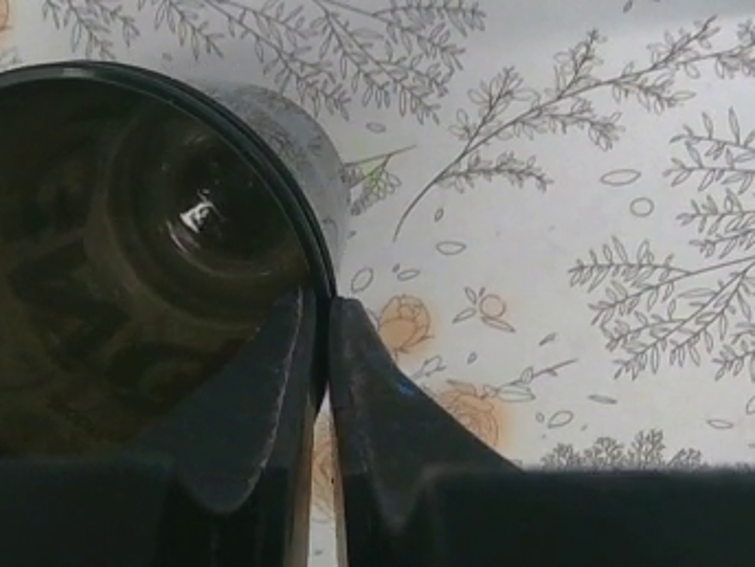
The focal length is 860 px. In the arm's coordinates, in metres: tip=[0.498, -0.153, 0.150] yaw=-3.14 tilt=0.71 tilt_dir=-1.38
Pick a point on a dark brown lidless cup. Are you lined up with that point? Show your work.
Dark brown lidless cup: at (91, 229)
Spot straight below the gripper: (389, 193)
Offset right in the image ≈ -0.065 m
Offset up in the image ≈ 0.001 m
Image right, in the arm's axes = (cos(yaw), sin(yaw)) = (cos(-3.14), sin(-3.14)) = (-1.000, -0.002)
Image up, in the arm's axes = (-sin(yaw), cos(yaw)) = (0.002, -1.000)
Move = offset right × image right + offset up × image up = -0.065 × (-1.000, -0.002) + 0.001 × (0.002, -1.000) = (0.065, -0.001) m
New position = tip + move = (0.498, -0.153) + (0.065, -0.001) = (0.563, -0.154) m
Length of the move = √(0.065² + (-0.001)²) = 0.065 m
Lined up (within 0.02 m)? 0.065 ≥ 0.02, so no
